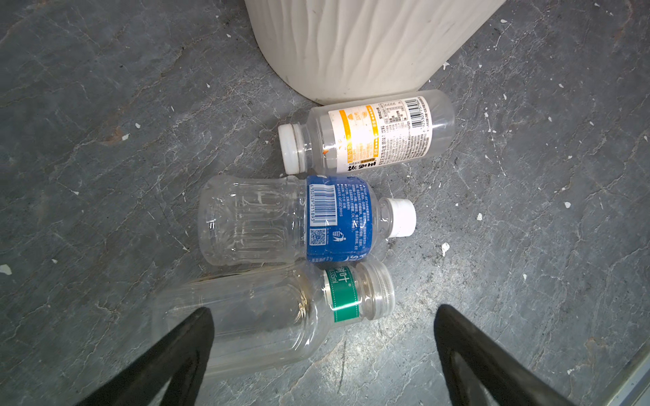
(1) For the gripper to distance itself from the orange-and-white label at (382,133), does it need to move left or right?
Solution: left
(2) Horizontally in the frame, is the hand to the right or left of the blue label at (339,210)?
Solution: left
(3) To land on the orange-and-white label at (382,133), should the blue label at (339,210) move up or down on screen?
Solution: up
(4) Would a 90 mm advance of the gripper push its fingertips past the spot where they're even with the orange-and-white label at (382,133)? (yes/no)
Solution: no
